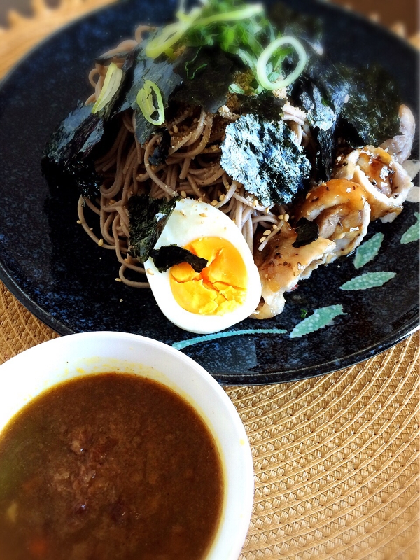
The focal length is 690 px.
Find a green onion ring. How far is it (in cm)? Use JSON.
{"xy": [268, 56], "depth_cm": 26.8}
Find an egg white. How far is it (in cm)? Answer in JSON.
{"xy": [186, 234], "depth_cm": 27.9}
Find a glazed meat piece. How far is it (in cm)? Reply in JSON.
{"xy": [286, 267], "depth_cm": 28.6}
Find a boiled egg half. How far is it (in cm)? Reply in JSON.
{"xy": [214, 281], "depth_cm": 27.4}
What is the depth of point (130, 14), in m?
0.343
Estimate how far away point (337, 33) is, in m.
0.334
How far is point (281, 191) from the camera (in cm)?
29.5
